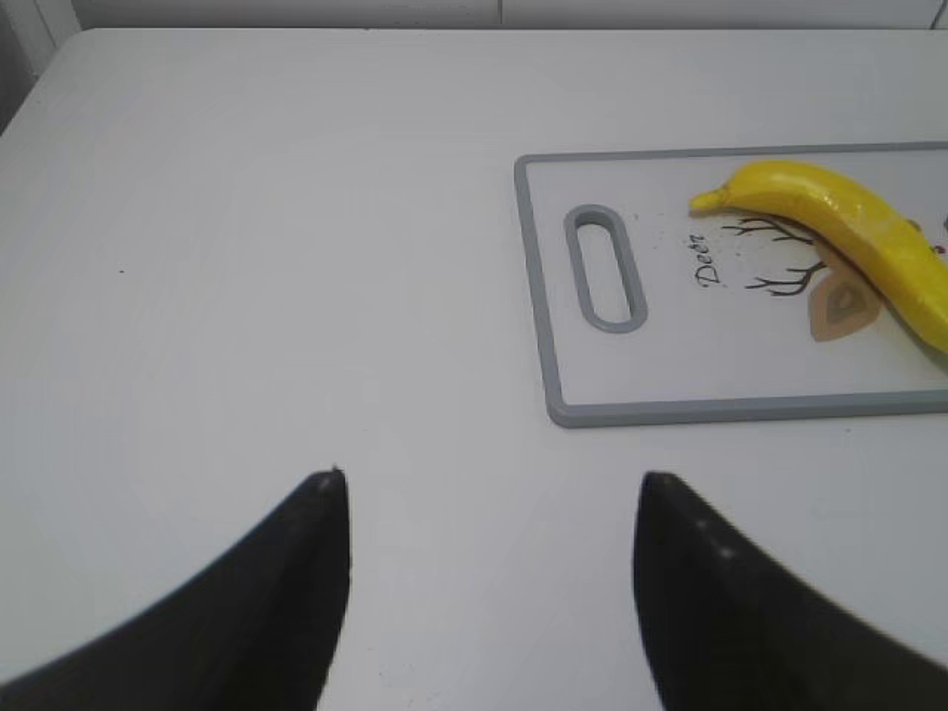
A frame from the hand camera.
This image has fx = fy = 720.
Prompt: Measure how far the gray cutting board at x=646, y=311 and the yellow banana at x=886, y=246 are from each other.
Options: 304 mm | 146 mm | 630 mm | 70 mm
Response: 146 mm

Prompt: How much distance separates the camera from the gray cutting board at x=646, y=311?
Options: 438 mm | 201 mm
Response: 438 mm

